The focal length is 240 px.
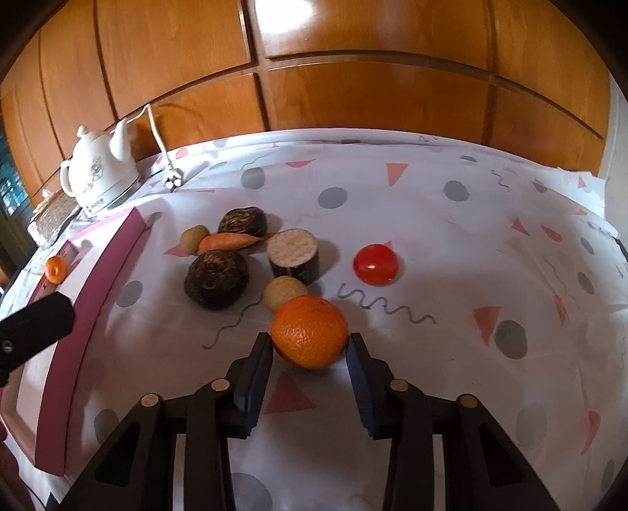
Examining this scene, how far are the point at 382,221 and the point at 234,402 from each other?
184 mm

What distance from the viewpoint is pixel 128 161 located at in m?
0.333

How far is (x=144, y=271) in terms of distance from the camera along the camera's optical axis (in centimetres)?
19.0

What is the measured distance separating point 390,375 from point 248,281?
116 mm

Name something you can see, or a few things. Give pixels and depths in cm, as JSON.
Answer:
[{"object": "small yellowish fruit", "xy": [193, 239], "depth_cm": 18.8}, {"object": "patterned tablecloth", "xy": [451, 244], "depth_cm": 17.8}]

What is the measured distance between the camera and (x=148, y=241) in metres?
0.221

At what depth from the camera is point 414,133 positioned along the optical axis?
305 millimetres

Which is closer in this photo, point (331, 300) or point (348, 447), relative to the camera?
point (348, 447)

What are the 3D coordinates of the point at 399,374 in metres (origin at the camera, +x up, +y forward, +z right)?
(-0.054, 0.118, 0.050)

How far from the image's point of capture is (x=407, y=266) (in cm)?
16.8

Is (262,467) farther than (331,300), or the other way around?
(331,300)

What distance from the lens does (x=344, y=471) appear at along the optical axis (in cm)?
8.5

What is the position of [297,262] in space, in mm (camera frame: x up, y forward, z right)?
(7, 151, -7)

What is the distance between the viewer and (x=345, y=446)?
95 millimetres

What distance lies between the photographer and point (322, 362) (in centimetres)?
10.0

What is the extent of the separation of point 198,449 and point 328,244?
16.9 cm

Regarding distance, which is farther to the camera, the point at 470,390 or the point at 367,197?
the point at 367,197
